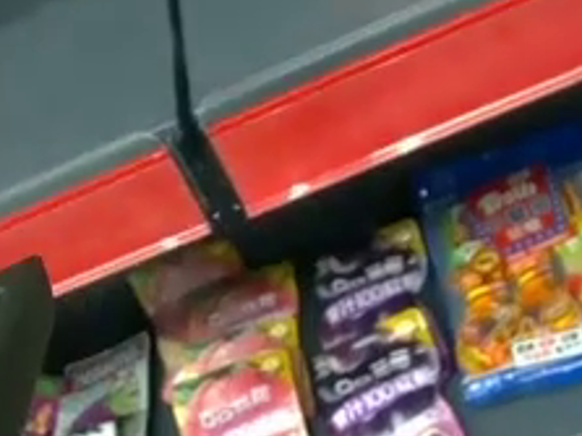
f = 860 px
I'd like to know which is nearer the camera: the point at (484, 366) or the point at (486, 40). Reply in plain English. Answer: Comparing the point at (484, 366) and the point at (486, 40), the smaller distance from the camera belongs to the point at (486, 40).
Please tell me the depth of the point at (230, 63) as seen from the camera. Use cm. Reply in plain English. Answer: The estimated depth of the point at (230, 63) from the camera is 35.7 cm.
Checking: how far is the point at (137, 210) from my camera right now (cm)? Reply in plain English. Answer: The camera sees the point at (137, 210) at a depth of 36.0 cm.
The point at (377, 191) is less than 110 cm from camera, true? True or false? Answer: True
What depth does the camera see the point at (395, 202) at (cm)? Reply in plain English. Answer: The z-distance from the camera to the point at (395, 202) is 78.8 cm.
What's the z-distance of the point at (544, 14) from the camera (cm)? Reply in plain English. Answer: The estimated depth of the point at (544, 14) from the camera is 31.8 cm.
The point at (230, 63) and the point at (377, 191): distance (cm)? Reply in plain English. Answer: A straight line from the point at (230, 63) to the point at (377, 191) would be 44.3 cm long.
